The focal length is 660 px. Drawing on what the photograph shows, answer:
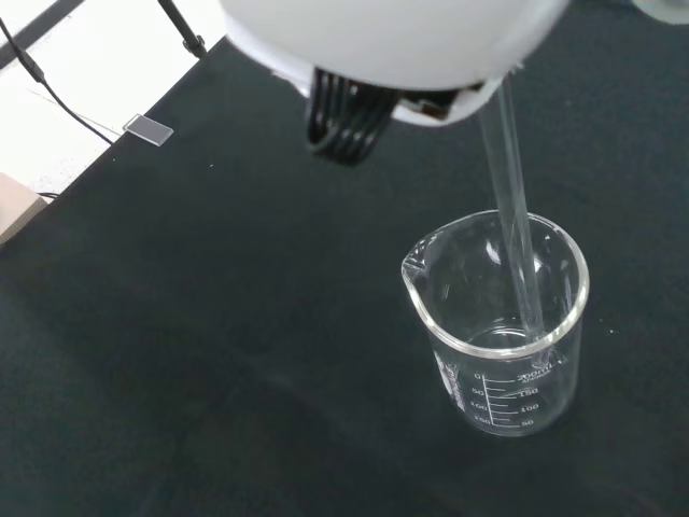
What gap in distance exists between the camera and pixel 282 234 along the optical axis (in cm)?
43.2

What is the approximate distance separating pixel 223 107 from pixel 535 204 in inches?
10.23

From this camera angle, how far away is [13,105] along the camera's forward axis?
77.58 inches

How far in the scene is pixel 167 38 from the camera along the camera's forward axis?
76.96 inches

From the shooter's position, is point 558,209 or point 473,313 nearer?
point 473,313

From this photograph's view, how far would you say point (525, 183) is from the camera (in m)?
0.41

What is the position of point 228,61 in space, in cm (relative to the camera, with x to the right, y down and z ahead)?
(-9.9, -16.5, 55.3)

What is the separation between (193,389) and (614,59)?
347mm

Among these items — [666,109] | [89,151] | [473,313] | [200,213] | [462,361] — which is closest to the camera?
[462,361]

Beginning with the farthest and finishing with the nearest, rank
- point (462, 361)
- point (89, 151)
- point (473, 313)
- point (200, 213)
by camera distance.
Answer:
1. point (89, 151)
2. point (200, 213)
3. point (473, 313)
4. point (462, 361)

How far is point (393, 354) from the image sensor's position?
1.190 feet

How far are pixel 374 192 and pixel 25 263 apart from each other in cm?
25.6

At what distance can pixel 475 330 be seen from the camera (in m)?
0.33

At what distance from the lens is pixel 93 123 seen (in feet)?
5.93

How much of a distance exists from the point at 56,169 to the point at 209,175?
4.746 feet

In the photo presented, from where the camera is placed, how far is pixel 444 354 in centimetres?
27.1

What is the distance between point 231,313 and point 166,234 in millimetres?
91

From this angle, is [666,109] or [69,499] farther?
[666,109]

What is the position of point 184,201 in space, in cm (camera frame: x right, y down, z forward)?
(-11.7, -4.1, 47.2)

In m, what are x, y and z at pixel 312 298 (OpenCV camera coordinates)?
(-0.021, 0.024, 0.397)

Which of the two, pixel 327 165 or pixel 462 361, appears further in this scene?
pixel 327 165

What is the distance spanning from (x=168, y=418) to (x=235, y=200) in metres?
0.16

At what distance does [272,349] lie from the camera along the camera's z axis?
0.38 m
